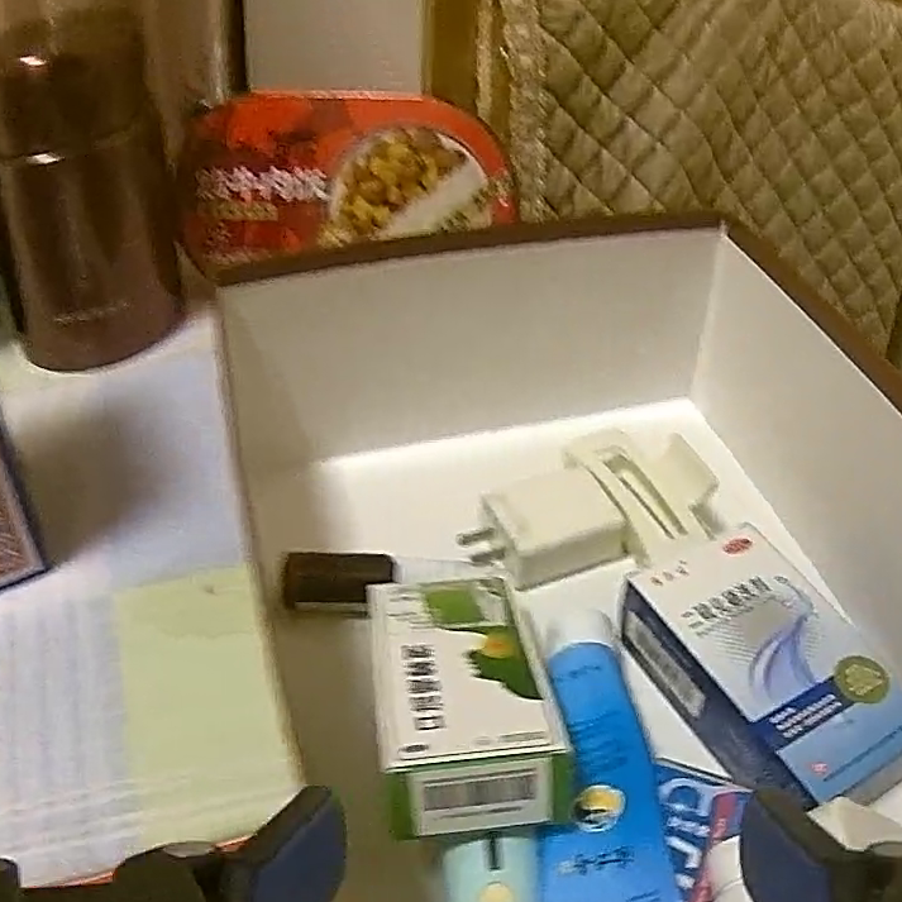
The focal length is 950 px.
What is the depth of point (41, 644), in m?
0.37
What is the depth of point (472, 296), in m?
0.41
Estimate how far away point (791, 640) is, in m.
0.35
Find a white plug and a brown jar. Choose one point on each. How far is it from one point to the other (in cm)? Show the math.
White plug: pixel (616, 500), depth ≈ 41.5 cm
Brown jar: pixel (75, 180), depth ≈ 42.3 cm
Difference across the image ≈ 33.0 cm
Depth difference = 42.3 − 41.5 = 0.8 cm
Straight-line distance = √(difference across the image² + depth difference²) = √(33.0² + 0.8²) = 33.0 cm
